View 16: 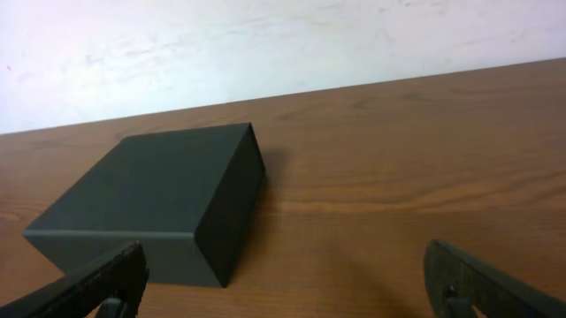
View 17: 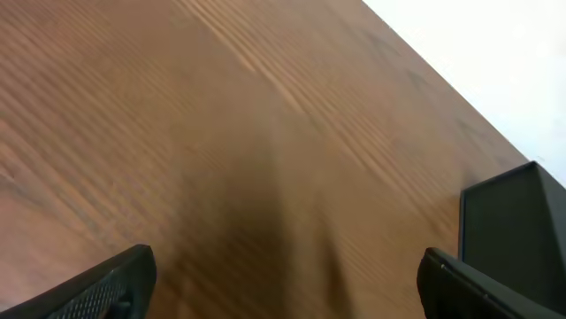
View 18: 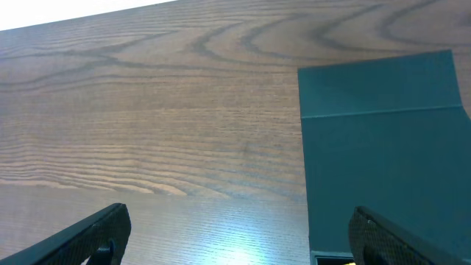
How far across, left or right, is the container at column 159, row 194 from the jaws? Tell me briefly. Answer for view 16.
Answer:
122 millimeters to the left.
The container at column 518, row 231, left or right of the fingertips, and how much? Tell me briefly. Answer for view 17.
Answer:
Something like 207 millimeters to the right.
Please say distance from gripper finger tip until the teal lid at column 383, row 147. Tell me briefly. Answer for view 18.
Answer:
Looks like 270 millimeters.
